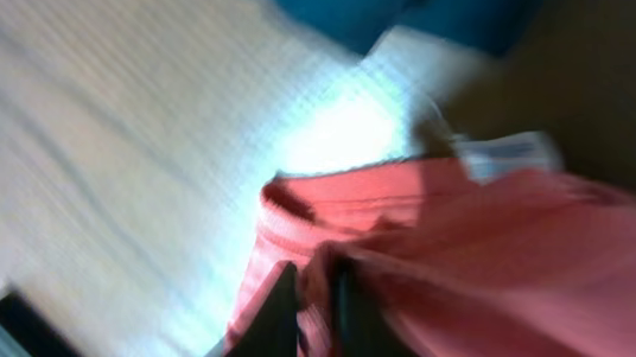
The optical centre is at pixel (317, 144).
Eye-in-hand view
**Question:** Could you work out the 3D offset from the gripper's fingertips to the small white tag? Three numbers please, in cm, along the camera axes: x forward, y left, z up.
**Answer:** (2.3, -6.3, 3.2)

